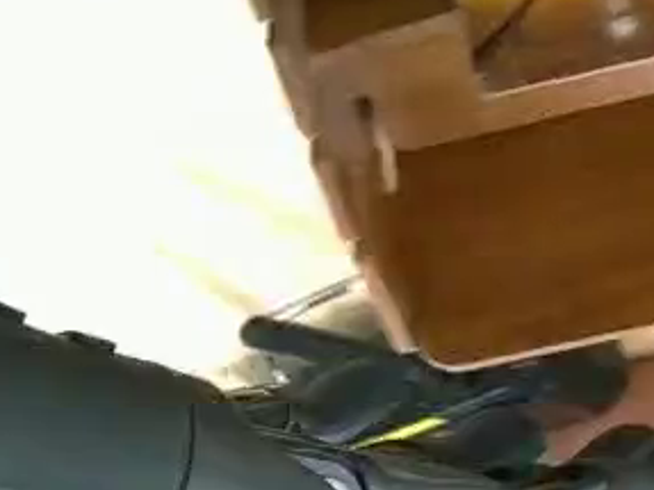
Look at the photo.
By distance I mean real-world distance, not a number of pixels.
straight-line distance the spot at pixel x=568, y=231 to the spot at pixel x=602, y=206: 1.1 cm
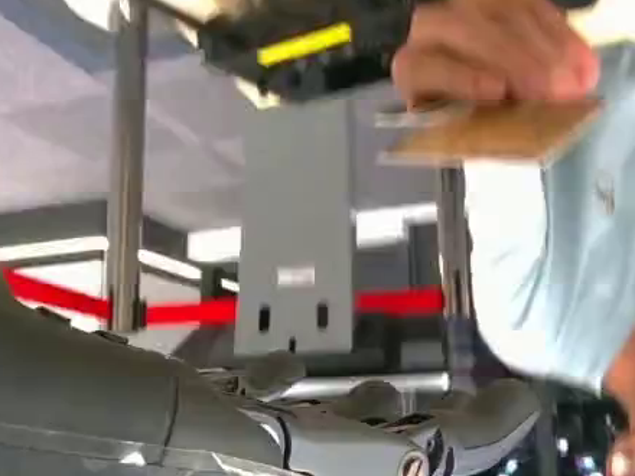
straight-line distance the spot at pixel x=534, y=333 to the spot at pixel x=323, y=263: 44.4 cm
